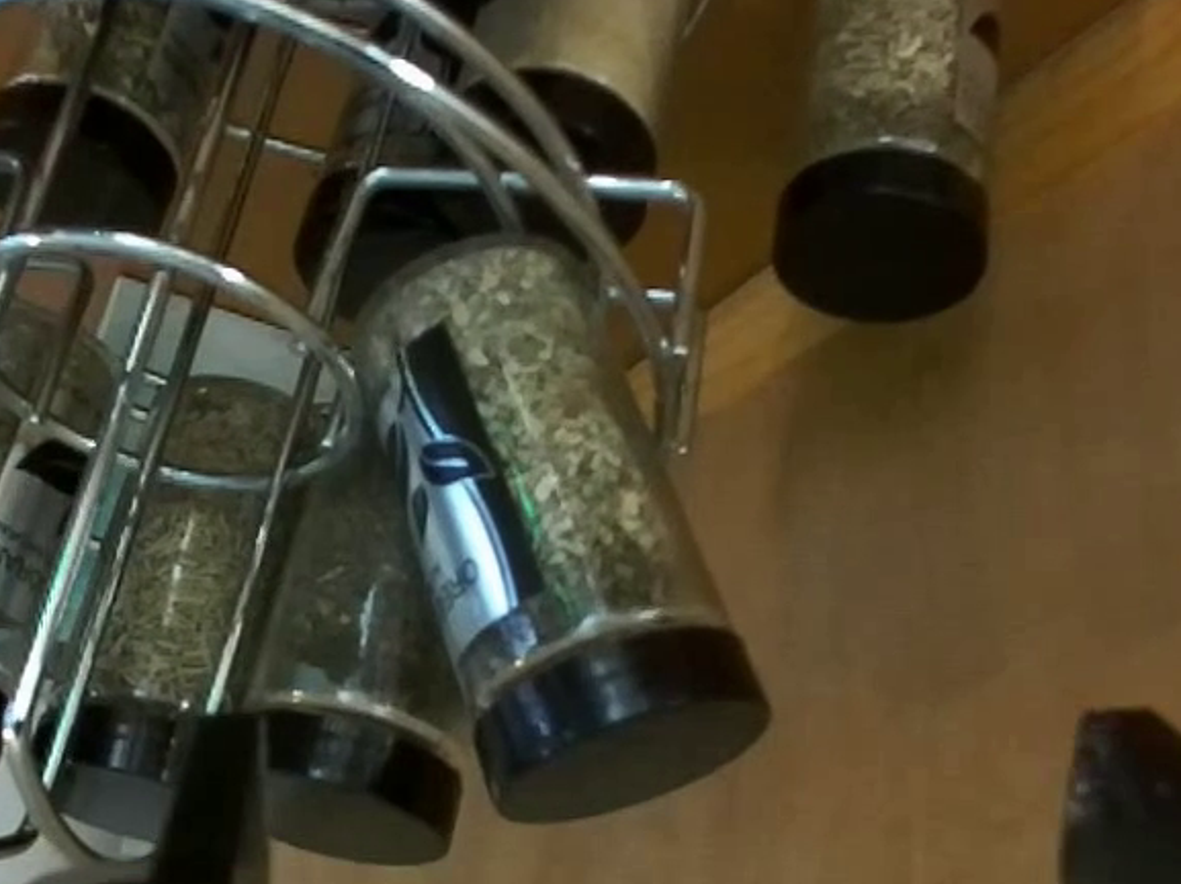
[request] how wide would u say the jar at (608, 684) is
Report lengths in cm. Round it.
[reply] 4 centimeters
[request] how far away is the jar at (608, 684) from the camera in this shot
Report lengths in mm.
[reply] 211 millimeters
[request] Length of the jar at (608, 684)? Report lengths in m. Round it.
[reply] 0.09 meters
